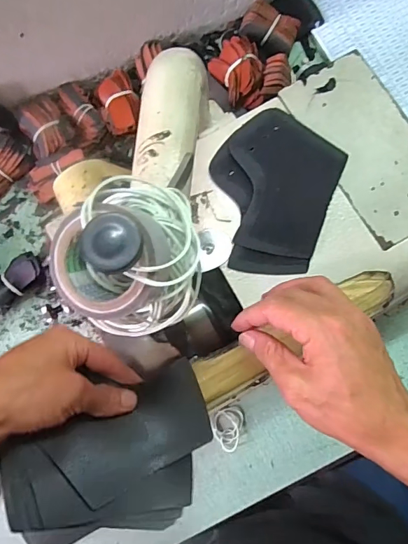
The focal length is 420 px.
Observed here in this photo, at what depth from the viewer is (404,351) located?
494 millimetres

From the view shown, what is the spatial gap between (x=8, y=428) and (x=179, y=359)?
13.9 cm

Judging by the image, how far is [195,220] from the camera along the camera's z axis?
38.1 centimetres

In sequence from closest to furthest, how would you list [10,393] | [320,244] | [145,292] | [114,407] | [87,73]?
[145,292]
[10,393]
[114,407]
[320,244]
[87,73]

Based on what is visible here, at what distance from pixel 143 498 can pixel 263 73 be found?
455mm

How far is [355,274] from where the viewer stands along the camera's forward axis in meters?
0.364

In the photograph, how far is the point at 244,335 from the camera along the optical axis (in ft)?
1.061

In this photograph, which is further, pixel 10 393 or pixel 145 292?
pixel 10 393

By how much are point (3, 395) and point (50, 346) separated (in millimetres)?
44

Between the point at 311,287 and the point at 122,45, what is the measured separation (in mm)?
403

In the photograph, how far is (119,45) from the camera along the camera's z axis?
524 mm

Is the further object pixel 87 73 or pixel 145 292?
pixel 87 73

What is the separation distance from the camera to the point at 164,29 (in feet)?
1.739

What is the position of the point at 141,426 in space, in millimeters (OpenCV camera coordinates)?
(-49, 120, 330)

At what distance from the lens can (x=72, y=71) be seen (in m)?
0.517

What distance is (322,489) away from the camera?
18.95 inches

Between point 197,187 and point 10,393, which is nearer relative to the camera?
point 10,393

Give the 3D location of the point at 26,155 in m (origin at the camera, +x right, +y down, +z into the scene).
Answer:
(-0.225, -0.148, 0.530)

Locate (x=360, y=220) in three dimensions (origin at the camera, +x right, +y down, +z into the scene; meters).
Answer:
(0.138, -0.046, 0.377)

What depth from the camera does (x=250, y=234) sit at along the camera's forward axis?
375 millimetres

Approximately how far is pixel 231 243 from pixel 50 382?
187mm

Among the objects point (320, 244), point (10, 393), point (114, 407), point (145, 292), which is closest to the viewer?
point (145, 292)

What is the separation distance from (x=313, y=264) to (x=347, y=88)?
0.567 feet
